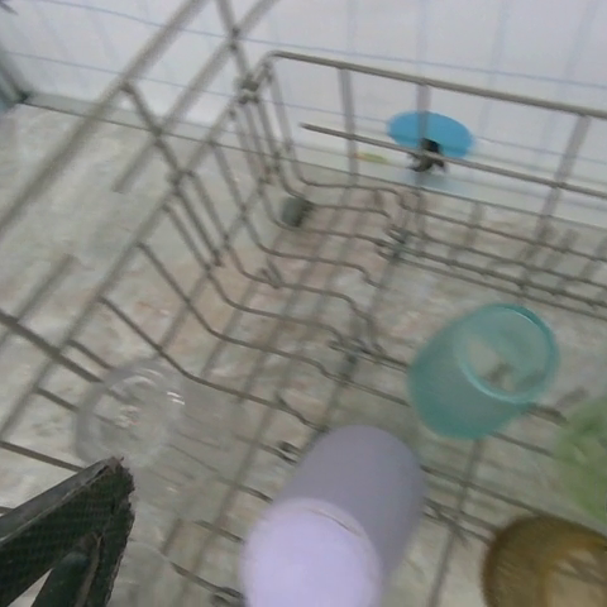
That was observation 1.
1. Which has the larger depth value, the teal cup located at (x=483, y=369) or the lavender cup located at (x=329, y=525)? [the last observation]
teal cup
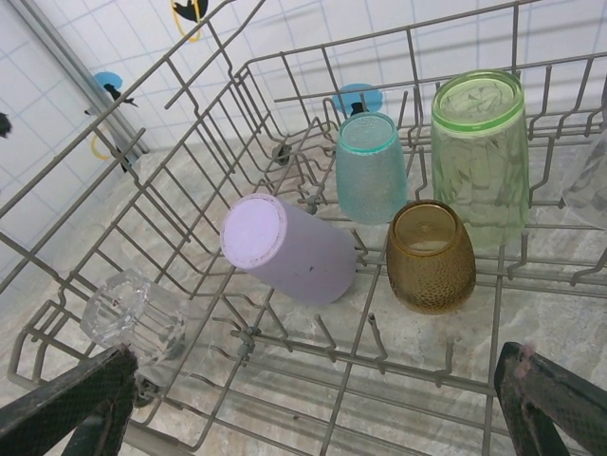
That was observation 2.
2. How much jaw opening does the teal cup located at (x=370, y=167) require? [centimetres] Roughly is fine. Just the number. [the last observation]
7
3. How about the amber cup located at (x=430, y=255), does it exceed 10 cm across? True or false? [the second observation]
False.
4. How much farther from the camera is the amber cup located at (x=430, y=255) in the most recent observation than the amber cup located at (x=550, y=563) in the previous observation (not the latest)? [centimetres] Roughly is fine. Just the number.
3
